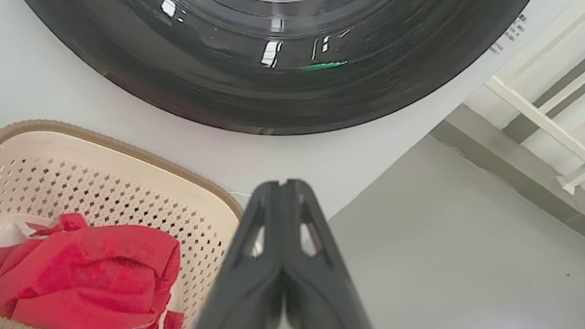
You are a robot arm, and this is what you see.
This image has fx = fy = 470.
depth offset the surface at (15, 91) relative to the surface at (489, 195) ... -104 cm
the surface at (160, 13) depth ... 46 cm
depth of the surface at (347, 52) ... 47 cm
